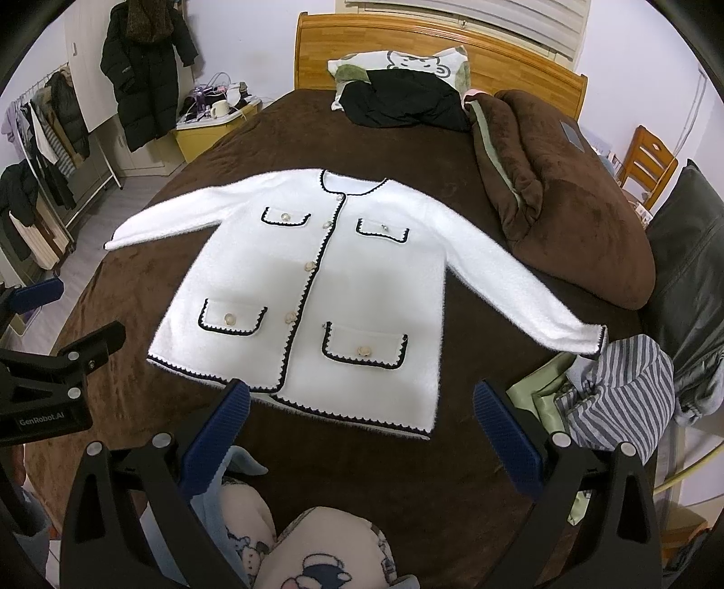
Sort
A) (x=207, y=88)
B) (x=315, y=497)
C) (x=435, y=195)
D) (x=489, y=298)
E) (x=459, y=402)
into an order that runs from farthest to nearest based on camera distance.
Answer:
(x=207, y=88) → (x=435, y=195) → (x=489, y=298) → (x=459, y=402) → (x=315, y=497)

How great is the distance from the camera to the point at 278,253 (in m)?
0.500

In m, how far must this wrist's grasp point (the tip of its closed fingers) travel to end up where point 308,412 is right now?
0.271

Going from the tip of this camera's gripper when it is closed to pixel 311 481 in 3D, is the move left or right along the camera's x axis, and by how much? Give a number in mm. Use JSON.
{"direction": "left", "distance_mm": 67}

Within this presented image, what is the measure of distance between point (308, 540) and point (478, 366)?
35.9cm

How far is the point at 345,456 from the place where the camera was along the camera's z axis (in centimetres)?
34.1

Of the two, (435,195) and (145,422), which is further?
(435,195)

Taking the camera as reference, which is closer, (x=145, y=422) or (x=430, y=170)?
(x=145, y=422)

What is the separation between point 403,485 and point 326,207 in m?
0.546

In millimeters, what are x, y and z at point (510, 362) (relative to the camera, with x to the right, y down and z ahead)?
(261, 102, 427)

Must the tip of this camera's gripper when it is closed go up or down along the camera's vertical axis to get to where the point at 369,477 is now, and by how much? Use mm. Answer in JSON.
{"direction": "down", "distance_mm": 201}

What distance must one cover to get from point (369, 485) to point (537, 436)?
0.328m

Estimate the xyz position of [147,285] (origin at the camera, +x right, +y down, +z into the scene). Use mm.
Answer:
(-438, -37, 450)

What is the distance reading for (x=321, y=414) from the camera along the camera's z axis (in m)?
0.363

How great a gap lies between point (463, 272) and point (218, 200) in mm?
576

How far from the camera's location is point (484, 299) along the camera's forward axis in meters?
0.495

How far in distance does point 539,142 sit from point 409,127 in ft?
1.600

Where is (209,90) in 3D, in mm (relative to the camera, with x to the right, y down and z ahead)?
(-928, -1312, 1147)

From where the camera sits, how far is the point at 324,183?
2.083 feet

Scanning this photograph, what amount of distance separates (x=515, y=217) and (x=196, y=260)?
2.296 feet

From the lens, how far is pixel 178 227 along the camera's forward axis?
0.525 meters

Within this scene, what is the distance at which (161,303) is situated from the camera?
1.424ft

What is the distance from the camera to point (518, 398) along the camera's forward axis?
0.377 m

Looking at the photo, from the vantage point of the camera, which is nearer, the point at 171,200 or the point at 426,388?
the point at 426,388

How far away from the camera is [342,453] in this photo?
343 mm

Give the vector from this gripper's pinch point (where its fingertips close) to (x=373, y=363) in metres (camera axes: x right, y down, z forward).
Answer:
(0.019, 0.052, 0.278)

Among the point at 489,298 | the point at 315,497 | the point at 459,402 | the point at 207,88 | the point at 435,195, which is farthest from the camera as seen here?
the point at 207,88
